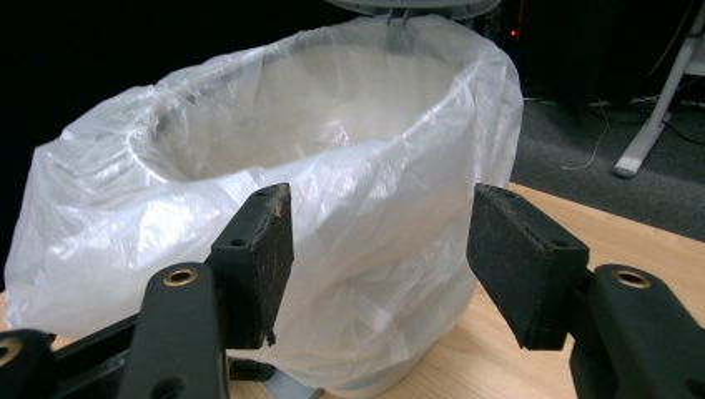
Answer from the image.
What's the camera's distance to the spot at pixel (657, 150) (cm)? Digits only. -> 139.2
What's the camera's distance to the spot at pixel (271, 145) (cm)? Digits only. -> 30.8
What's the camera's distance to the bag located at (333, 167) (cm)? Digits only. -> 13.8
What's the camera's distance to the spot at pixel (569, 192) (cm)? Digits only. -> 130.7
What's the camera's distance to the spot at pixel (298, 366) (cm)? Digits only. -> 21.2
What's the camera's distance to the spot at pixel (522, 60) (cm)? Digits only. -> 180.5
